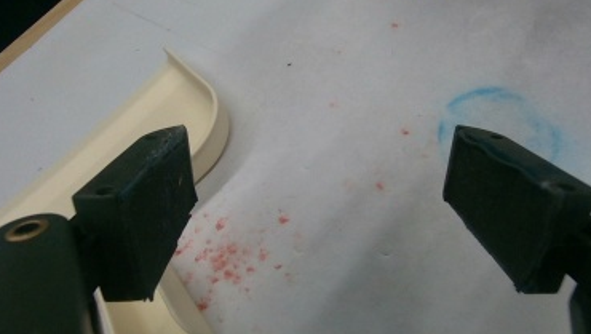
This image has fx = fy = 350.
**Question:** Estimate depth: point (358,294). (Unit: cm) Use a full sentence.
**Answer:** The range from the camera to point (358,294) is 13.3 cm.

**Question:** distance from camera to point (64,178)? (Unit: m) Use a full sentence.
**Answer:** From the lens, point (64,178) is about 0.221 m away.

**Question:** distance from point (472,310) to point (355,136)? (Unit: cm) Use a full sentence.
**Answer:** distance from point (472,310) to point (355,136) is roughly 8.8 cm

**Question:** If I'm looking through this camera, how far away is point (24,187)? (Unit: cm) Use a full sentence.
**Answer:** Relative to the camera, point (24,187) sits at a depth of 23.3 cm.

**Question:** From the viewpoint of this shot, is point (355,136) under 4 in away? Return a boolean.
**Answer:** false

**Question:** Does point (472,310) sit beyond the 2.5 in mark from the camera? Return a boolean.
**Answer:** true

